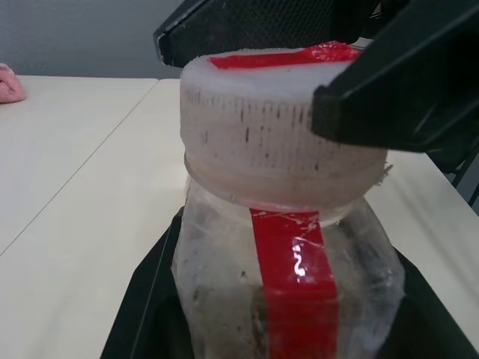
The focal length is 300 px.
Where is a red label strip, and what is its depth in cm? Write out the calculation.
Pixel: (333, 51)
Endpoints: (210, 61), (356, 49)
Apparent size = √((356 − 210)² + (61 − 49)²) = 146 px
Actual size ≈ 3.1 cm
Distance from the camera = focal length × actual size / apparent size = 300 × 3.1 / 146 = 6.4 cm
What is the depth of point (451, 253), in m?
0.24
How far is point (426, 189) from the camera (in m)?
0.31
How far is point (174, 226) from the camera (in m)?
0.07
